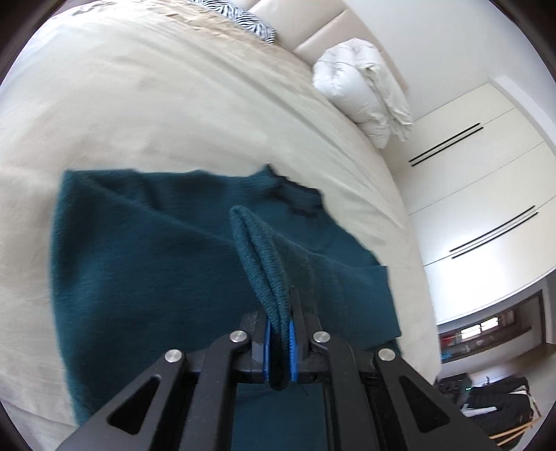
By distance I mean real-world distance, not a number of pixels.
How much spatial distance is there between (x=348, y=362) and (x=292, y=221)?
0.681ft

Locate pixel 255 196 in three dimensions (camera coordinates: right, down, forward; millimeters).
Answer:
(-23, -46, 228)

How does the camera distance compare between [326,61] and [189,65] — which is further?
[326,61]

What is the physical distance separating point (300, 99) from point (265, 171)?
0.50 m

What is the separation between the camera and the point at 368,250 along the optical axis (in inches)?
15.49

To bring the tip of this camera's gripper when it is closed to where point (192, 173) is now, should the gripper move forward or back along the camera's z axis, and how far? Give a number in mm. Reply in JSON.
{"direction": "forward", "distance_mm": 45}

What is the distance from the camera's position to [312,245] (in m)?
0.28

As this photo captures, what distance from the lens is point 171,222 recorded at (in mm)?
142

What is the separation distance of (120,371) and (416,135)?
2662 mm

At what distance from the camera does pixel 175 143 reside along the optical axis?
18.8 cm

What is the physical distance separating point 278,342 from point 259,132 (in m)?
0.31

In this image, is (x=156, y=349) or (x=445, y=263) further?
(x=445, y=263)

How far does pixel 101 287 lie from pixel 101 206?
0.173 feet

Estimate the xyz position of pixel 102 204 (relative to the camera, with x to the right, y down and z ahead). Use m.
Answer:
(-0.115, -0.022, 0.105)

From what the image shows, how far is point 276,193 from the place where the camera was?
0.25 m

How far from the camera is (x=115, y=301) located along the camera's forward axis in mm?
94

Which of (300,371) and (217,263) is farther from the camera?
(217,263)

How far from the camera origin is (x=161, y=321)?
111 millimetres

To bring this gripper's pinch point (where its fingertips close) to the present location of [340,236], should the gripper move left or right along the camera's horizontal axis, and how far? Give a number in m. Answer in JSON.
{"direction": "right", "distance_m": 0.105}

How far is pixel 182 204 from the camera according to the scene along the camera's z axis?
0.16m

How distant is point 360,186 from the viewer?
1.898 feet

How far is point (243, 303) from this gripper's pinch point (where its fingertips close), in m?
0.05

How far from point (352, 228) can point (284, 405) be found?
35.4 cm

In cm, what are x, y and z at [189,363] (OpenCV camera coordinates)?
(-3.1, 4.5, 6.2)

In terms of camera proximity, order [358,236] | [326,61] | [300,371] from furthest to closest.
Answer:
[326,61], [358,236], [300,371]

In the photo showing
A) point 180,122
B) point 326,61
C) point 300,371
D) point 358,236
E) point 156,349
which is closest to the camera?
point 300,371

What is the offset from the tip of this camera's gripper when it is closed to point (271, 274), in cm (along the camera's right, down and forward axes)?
(-0.2, -1.6, -2.3)
